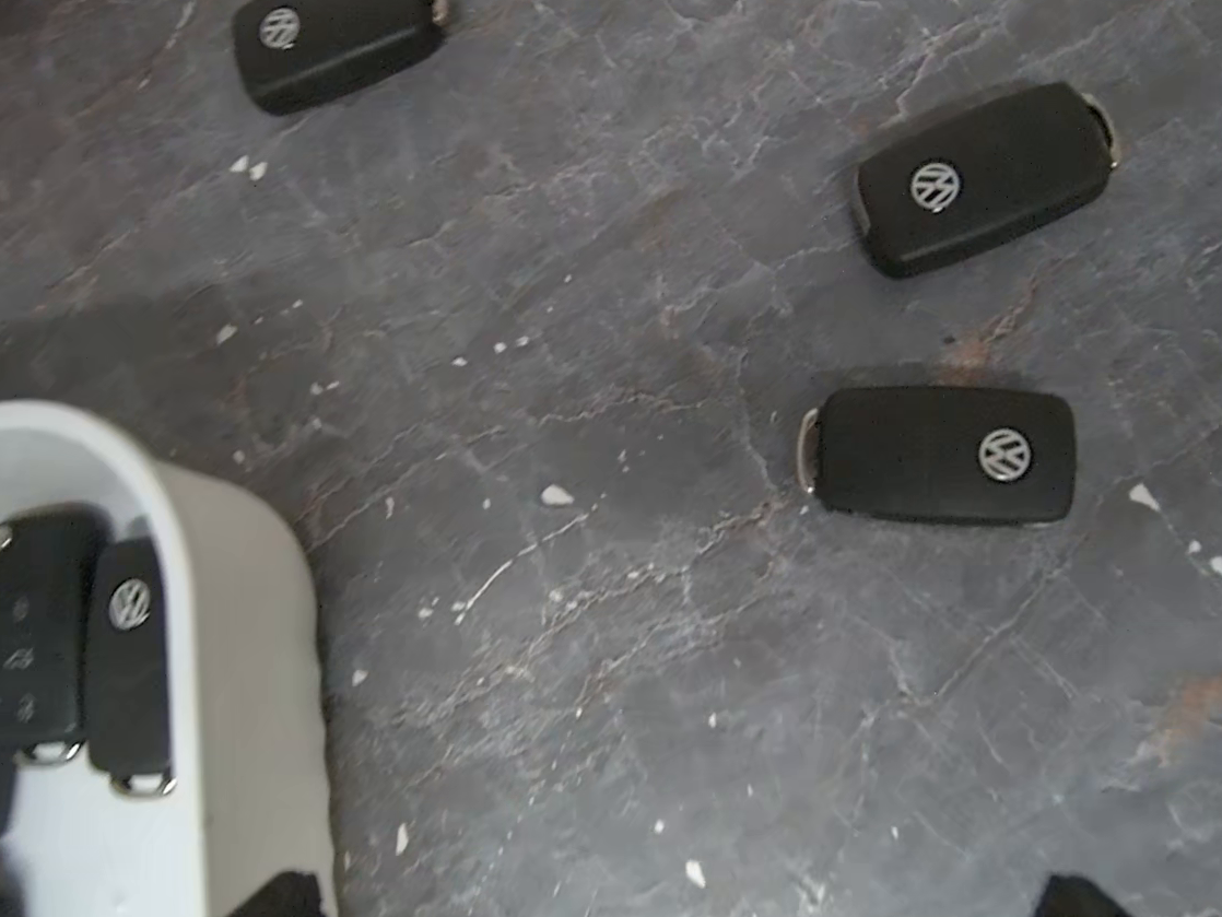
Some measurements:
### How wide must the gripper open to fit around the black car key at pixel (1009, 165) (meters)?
Approx. 0.035 m.

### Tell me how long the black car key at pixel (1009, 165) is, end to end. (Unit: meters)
Approx. 0.070 m.

